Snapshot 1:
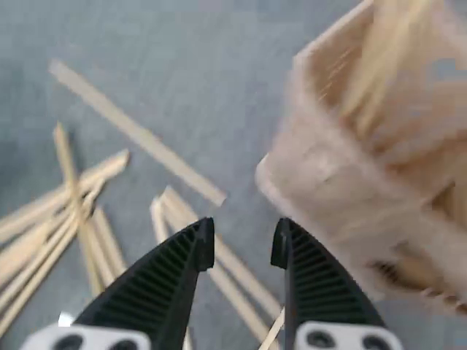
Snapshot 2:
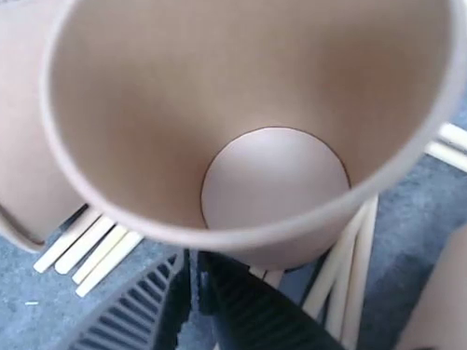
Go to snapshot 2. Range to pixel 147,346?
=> Estimated at 85 mm.
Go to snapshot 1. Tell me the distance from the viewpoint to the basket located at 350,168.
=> The depth is 126 mm.
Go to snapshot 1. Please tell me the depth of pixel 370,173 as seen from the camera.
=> It's about 119 mm away.
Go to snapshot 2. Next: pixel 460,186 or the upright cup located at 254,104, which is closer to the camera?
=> I'd say the upright cup located at 254,104.
